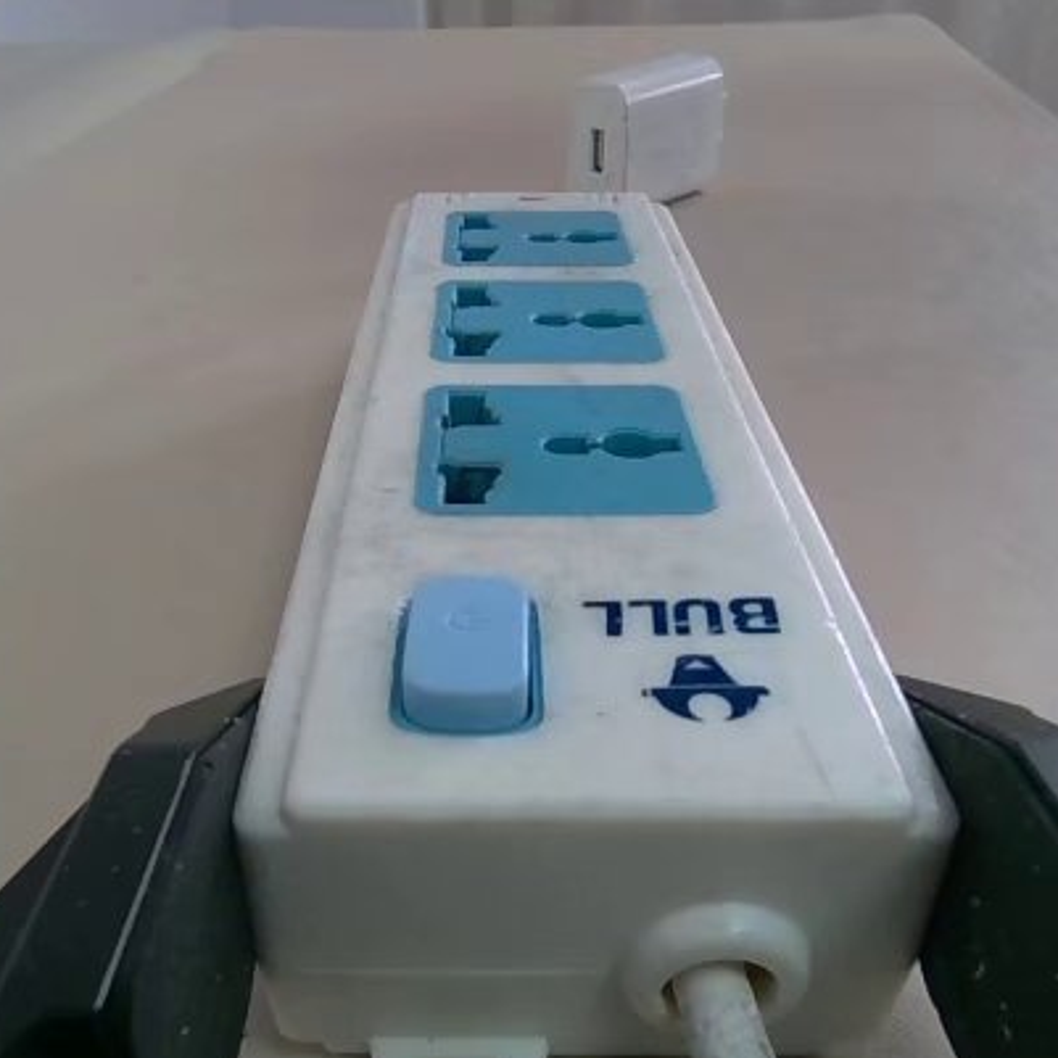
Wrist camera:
In top-left-origin pixel coordinates, is the y of the charger minus the y of the blue switch button located at (465,674) positive or negative?

Negative

If the robot must leave behind whichever item appears nearer the bottom of the photo, which of the blue switch button located at (465,674) or the charger does it take?

The charger

Suppose a caption reads 'the charger appears on the right side of the blue switch button located at (465,674)'. Is the caption correct?

Yes

If you rescaled a life-size picture of the power strip to the real size of the blue switch button located at (465,674), would it get smaller?

Yes

If the blue switch button located at (465,674) is handed over to where the charger sits, which way does it travel in the image, left or right?

Right

Which would you need a smaller bag to carry, the blue switch button located at (465,674) or the power strip?

The blue switch button

